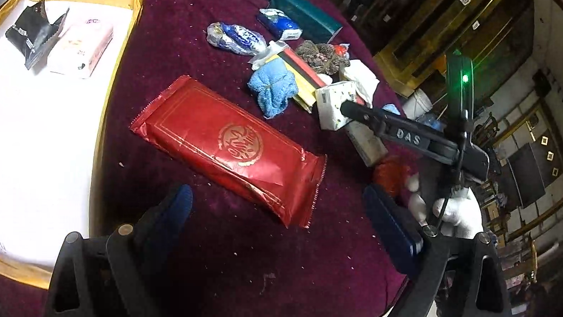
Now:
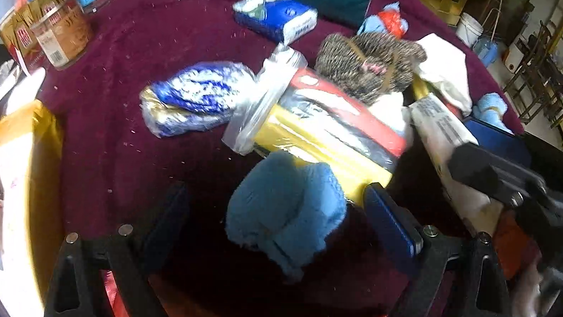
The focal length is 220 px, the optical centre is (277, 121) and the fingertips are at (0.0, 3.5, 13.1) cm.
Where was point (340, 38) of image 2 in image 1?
[311, 42]
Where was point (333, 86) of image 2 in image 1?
[301, 59]
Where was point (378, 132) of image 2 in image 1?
[317, 80]
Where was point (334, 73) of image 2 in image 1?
[303, 53]
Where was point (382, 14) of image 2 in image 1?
[337, 46]
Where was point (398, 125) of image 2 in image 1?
[327, 83]
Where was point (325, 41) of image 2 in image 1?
[304, 41]
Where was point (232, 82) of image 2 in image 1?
[259, 39]
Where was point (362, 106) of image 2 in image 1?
[312, 70]
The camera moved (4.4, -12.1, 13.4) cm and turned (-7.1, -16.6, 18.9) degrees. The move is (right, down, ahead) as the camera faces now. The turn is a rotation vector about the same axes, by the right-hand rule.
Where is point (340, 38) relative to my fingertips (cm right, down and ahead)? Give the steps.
In image 1: (311, 42)
Lens distortion: small
With the camera's turn undone = (311, 42) rotated by (7.1, 16.6, -18.9) degrees = (347, -17)
Parallax in y = -17 - 38 = -55 px
Pixels from centre = -17 - 121 = -138 px
Depth = (focal length * move down - pixels from centre * move ahead) / parallax = (220 * (-12.1) - (-138) * 13.4) / (-55) = (-2662 - (-1849.2)) / (-55) = -812.8 / (-55) = 14.8 cm
Right of the camera ~ 4.6 cm
Down from the camera ~ -6.0 cm
From the fingertips = (right, down, depth) - fingertips = (4.6, -6.0, 14.8) - (0.0, 3.5, 13.1) = (4.6, -9.5, 1.7) cm
Between the fingers? no
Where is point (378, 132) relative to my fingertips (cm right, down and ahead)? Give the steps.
In image 1: (317, 80)
Lens distortion: small
With the camera's turn undone = (317, 80) rotated by (7.1, 16.6, -18.9) degrees = (367, 22)
Parallax in y = 22 - 132 = -110 px
Pixels from centre = 22 - 121 = -99 px
Depth = (focal length * move down - pixels from centre * move ahead) / parallax = (220 * (-12.1) - (-99) * 13.4) / (-110) = (-2662 - (-1326.6)) / (-110) = -1335.4 / (-110) = 12.1 cm
Right of the camera ~ 6.0 cm
Down from the camera ~ 0.7 cm
From the fingertips = (right, down, depth) - fingertips = (6.0, 0.7, 12.1) - (0.0, 3.5, 13.1) = (6.0, -2.8, -1.0) cm
Between the fingers? no
